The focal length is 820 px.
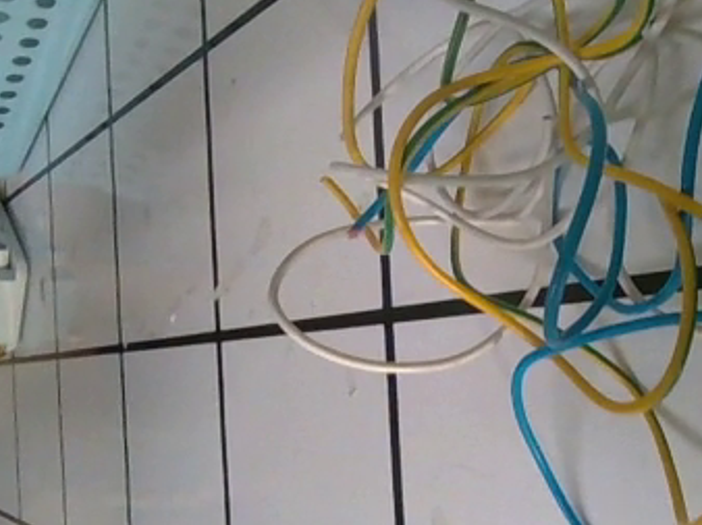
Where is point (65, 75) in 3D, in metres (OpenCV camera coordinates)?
(-0.139, -0.091, 0.436)

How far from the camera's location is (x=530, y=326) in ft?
0.52

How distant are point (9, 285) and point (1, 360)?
0.304ft

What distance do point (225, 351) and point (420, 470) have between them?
10.9 centimetres

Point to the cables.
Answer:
(611, 198)

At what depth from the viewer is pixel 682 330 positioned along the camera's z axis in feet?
0.38

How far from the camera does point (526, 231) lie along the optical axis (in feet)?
0.55

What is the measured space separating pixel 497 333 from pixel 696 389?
0.05 meters

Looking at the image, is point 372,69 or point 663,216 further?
point 372,69

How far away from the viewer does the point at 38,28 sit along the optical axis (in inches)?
15.58

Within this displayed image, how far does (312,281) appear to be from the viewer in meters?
0.24

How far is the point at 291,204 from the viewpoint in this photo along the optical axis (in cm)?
24.9

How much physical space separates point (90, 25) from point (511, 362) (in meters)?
0.31

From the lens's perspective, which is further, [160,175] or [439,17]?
[160,175]

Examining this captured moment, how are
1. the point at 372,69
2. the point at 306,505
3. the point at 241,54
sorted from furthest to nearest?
1. the point at 241,54
2. the point at 306,505
3. the point at 372,69

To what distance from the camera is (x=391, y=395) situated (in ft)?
0.67

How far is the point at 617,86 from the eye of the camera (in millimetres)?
148

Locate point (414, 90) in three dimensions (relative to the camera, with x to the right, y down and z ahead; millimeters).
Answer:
(16, -41, 199)
